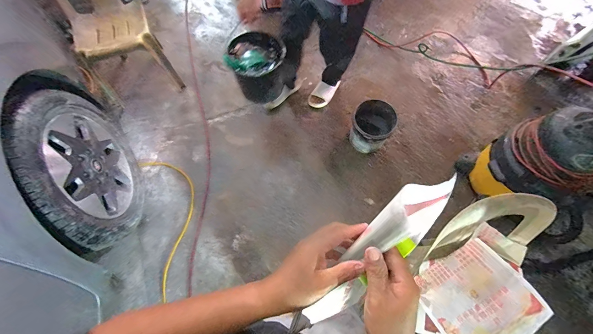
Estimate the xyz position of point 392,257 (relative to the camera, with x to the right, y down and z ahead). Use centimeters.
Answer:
(11.8, 11.0, 33.5)

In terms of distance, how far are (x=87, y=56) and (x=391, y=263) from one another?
5.708ft

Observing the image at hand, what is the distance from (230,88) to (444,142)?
4.471ft

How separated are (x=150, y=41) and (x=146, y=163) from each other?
684 mm

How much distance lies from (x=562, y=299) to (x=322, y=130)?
1.554 metres

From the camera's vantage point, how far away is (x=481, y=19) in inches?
82.13

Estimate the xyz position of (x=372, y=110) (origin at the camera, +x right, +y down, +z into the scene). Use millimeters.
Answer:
(405, -300, 1454)

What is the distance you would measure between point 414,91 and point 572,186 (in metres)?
0.944

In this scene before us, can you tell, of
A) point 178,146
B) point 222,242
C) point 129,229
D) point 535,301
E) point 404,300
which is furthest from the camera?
point 178,146

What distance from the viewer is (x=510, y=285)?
90.0cm

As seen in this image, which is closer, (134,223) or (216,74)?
(134,223)

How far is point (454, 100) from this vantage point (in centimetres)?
175.6

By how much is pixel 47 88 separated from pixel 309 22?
113.2cm

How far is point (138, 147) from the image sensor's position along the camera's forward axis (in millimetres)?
1653

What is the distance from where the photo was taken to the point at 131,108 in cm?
179.5

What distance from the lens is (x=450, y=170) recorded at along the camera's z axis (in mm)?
1545

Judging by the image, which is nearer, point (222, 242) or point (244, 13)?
point (244, 13)

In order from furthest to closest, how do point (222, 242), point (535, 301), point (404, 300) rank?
point (222, 242) → point (535, 301) → point (404, 300)

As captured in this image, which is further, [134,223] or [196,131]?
[196,131]

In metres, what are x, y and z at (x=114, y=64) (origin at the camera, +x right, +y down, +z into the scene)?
(-1.253, -0.704, 1.885)

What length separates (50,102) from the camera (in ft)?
3.655

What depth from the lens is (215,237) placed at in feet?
4.850

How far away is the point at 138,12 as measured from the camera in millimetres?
1505
